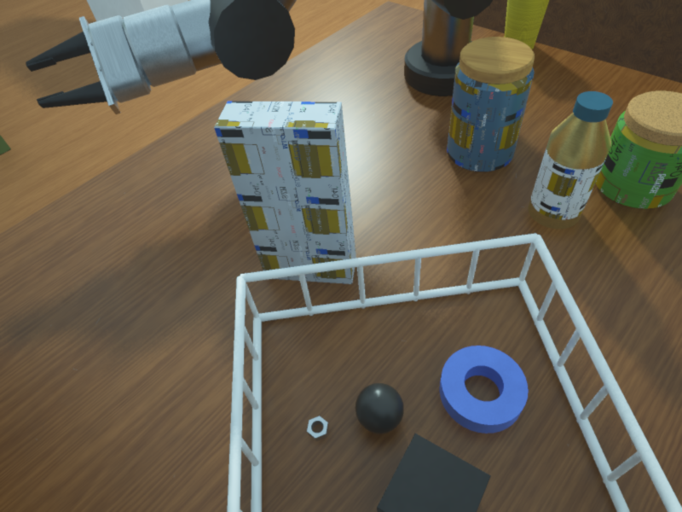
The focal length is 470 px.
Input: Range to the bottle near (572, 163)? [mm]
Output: Somewhere near 452 millimeters.
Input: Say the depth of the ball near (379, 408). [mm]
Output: The ball near (379, 408) sits about 369 millimeters away.
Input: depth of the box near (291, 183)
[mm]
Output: Around 394 millimeters.
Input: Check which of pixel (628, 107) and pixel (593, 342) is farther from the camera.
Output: Pixel (628, 107) is the more distant one.
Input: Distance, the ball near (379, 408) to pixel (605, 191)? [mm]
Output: Just about 370 millimeters.
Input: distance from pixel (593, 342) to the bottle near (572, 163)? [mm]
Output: 187 millimeters or so.
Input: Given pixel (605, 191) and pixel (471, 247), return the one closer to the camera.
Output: pixel (471, 247)
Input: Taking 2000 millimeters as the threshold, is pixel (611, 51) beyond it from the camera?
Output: no
